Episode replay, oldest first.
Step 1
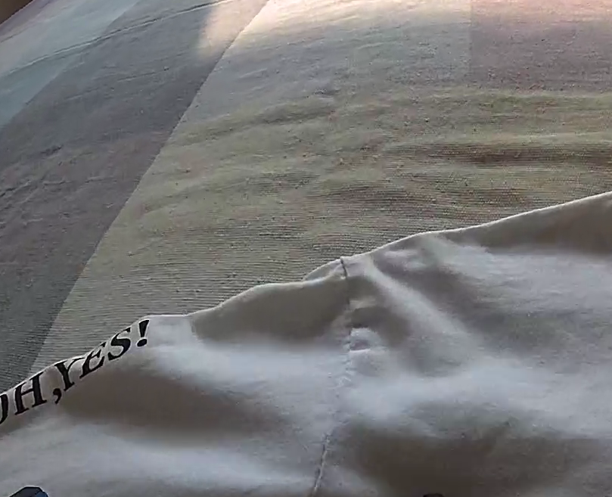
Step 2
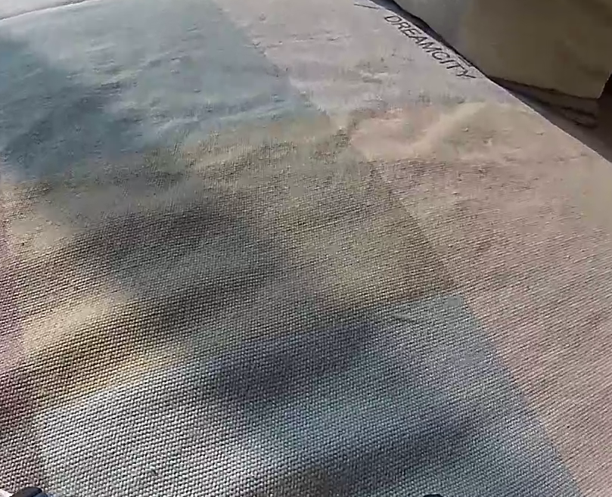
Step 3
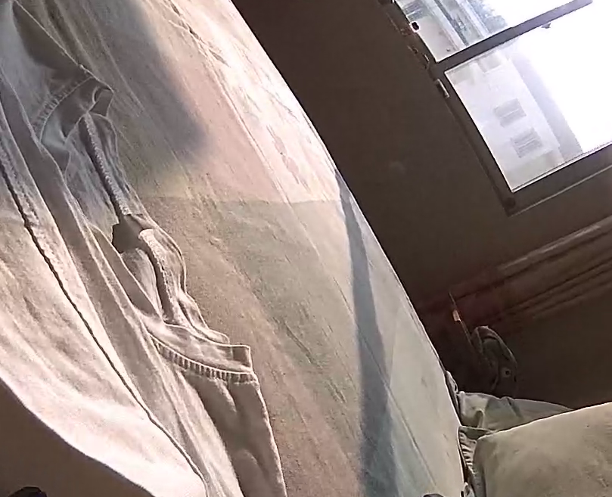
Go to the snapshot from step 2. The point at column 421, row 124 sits 31.6 cm from the camera.
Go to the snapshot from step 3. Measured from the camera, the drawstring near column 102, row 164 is 29.2 cm away.
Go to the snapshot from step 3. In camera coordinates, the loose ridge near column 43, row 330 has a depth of 18.4 cm.
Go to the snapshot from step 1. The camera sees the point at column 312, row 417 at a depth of 17.2 cm.
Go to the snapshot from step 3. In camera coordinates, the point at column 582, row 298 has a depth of 220.6 cm.
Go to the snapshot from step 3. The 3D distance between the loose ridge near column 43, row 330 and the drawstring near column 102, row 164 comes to 13.2 cm.
